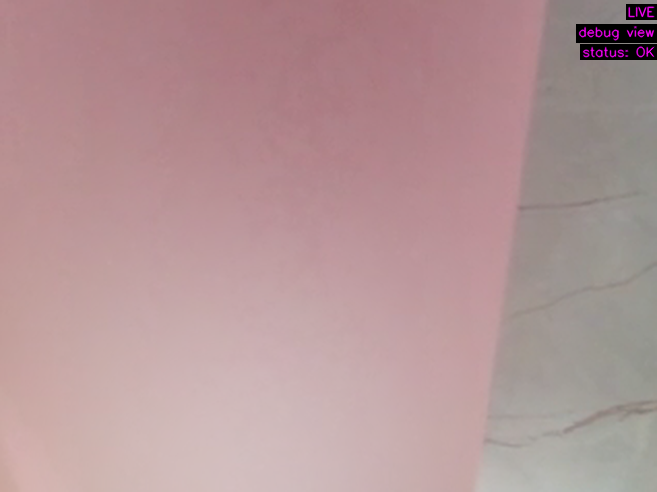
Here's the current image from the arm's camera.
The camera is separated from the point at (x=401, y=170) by 0.065 metres.
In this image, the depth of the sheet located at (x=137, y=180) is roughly 0.070 metres.
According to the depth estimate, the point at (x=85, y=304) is 0.077 metres from the camera.
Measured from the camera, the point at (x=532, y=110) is 0.062 metres away.
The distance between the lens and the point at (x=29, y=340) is 0.080 metres.
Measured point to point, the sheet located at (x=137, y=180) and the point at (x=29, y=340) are 0.023 metres apart.
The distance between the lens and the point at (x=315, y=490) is 0.083 metres.
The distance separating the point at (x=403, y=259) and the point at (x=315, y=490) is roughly 0.029 metres.
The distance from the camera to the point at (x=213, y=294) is 0.074 metres.
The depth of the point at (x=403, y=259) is 0.069 metres.
